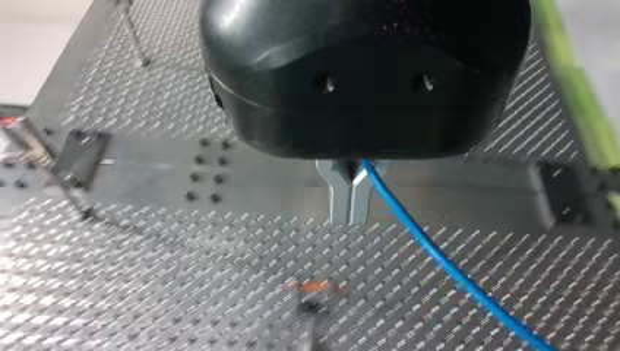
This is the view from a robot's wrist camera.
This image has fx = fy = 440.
The point at x=22, y=227 — depth? -> About 52.4 cm
The point at x=541, y=18 — depth? -> About 80.8 cm
The point at x=38, y=202 — depth? -> About 54.4 cm
